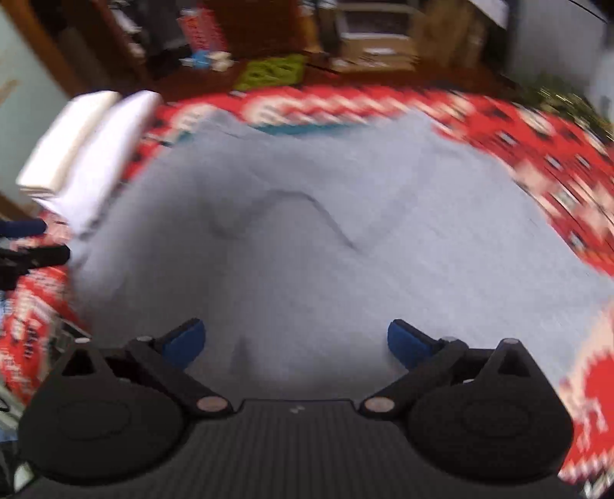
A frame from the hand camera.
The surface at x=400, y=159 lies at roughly twenty-seven centimetres from the camera.
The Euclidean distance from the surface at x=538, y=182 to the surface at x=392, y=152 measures eighteen centimetres.
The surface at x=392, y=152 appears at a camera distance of twenty-seven centimetres.
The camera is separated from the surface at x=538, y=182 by twenty-two centimetres.
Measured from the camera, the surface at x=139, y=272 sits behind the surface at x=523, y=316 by ten centimetres.
